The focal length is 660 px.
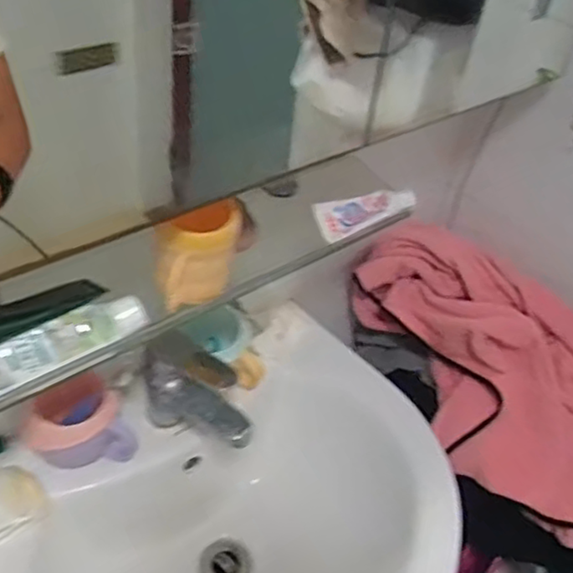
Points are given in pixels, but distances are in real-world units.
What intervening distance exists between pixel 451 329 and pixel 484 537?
0.287 meters

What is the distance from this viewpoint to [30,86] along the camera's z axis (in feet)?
6.197

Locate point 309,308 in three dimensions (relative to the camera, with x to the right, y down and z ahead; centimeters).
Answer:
(3.6, 3.4, 106.4)

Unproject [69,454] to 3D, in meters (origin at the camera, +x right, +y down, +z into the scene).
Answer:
(-0.222, 0.171, 0.690)

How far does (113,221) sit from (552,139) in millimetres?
1676

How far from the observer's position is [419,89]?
3.287 ft

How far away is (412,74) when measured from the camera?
99.3cm

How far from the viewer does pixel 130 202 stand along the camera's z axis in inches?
87.19

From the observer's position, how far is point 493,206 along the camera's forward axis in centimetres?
100.5

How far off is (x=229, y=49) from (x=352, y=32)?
2.577 feet

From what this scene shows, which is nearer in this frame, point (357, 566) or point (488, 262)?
point (357, 566)

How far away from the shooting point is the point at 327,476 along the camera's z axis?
0.797 meters

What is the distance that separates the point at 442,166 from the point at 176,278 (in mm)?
569

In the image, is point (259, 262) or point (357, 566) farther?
point (259, 262)

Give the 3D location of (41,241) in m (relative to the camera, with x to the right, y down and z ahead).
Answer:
(-0.852, -0.158, 2.274)

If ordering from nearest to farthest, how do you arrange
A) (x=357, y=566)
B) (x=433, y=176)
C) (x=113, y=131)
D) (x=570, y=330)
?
(x=357, y=566)
(x=570, y=330)
(x=433, y=176)
(x=113, y=131)

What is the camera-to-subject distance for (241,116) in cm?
182.0

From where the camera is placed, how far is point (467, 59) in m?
0.914

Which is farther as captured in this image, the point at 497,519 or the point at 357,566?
the point at 497,519

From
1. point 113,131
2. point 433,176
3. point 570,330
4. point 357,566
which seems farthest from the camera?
point 113,131

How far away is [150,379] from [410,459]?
0.302m

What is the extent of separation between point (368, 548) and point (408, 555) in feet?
0.156

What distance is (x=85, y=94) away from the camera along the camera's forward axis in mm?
1942
